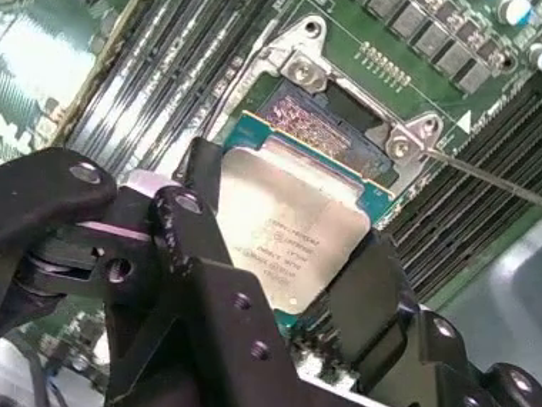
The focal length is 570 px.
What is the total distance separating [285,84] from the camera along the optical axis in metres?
0.20

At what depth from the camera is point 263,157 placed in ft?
0.45

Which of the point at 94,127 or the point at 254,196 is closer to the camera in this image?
the point at 254,196

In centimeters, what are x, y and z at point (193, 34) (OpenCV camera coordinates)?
(-2.7, -5.8, 19.7)

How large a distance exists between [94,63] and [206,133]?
0.152 ft

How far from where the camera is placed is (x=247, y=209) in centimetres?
14.2

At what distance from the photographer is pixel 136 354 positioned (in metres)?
0.10

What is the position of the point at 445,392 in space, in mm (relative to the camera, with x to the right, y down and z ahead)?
(29, 31, 93)

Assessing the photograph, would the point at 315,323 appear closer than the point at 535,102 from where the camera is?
No

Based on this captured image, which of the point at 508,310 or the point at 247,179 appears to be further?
the point at 508,310

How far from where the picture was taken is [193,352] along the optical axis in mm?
80

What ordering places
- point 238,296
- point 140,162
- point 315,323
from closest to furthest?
point 238,296 < point 140,162 < point 315,323

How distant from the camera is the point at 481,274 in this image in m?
0.24

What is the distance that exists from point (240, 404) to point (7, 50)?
17.9 centimetres

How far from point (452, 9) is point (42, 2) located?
139 mm

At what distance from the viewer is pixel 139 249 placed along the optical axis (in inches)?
4.06

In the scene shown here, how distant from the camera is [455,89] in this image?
8.18 inches

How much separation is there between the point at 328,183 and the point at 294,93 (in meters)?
0.07

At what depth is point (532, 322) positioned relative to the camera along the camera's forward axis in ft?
0.68

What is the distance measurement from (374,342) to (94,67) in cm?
13.9

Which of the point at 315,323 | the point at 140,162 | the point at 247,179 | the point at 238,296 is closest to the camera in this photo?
the point at 238,296

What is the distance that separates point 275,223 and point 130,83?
0.09 meters

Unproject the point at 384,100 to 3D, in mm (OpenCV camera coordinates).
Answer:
(41, -37, 209)
